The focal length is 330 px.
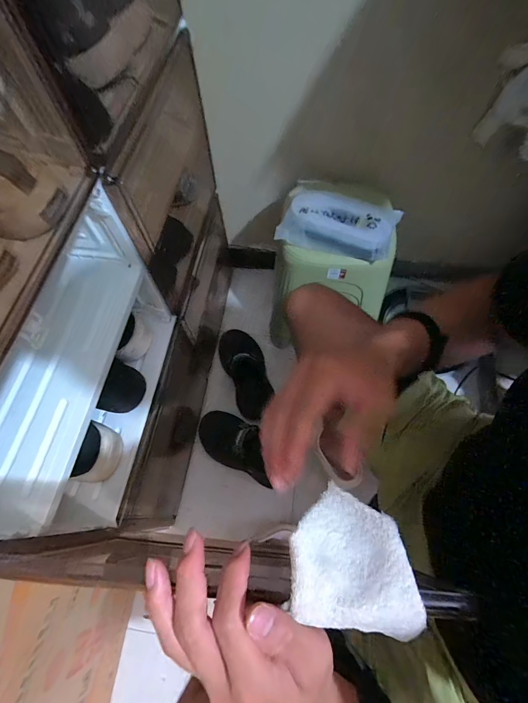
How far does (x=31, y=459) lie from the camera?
42.6cm

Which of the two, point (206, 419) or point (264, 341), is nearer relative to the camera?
point (206, 419)

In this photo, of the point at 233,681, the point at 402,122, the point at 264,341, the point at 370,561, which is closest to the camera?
the point at 233,681

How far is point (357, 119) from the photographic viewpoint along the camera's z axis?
665 millimetres

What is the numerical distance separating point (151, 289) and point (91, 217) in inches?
6.55

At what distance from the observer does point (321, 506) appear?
0.844 feet

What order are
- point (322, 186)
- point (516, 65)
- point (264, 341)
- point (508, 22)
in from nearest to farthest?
point (508, 22)
point (516, 65)
point (322, 186)
point (264, 341)

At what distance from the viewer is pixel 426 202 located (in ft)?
3.118

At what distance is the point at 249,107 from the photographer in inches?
26.70

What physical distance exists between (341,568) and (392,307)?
1.012 meters

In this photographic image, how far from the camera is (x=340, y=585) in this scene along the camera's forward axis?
21.7cm

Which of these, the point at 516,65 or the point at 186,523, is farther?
the point at 186,523

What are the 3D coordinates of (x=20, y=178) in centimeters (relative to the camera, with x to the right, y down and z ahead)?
(-23.6, -16.8, 31.7)

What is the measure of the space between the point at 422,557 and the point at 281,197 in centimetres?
91.6

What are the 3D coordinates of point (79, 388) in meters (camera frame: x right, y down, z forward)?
(-0.263, 0.052, 0.468)

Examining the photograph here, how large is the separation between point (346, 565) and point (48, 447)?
15.75 inches

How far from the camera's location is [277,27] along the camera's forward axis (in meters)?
0.444

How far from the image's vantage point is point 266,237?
1112 millimetres

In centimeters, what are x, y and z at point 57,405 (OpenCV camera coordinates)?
(-28.6, 7.4, 45.5)

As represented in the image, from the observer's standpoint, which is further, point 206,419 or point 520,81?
point 206,419

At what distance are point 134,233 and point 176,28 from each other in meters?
0.439

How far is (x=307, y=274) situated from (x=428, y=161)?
0.435 metres

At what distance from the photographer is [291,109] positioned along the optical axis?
2.111ft
